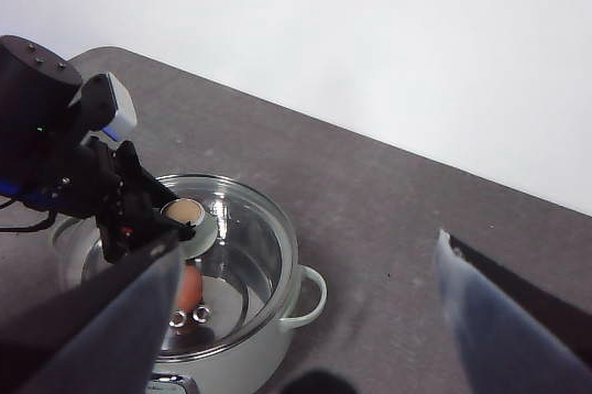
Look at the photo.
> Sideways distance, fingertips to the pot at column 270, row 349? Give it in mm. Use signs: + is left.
39
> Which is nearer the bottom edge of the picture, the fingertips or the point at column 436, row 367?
the point at column 436, row 367
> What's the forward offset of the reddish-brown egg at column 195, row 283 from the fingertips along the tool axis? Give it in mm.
322
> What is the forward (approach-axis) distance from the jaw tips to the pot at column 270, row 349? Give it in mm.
275
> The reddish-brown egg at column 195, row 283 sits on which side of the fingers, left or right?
left
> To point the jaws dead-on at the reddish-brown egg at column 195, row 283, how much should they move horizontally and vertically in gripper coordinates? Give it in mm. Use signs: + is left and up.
[120, -251]
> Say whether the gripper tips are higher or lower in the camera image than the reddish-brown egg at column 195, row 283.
higher
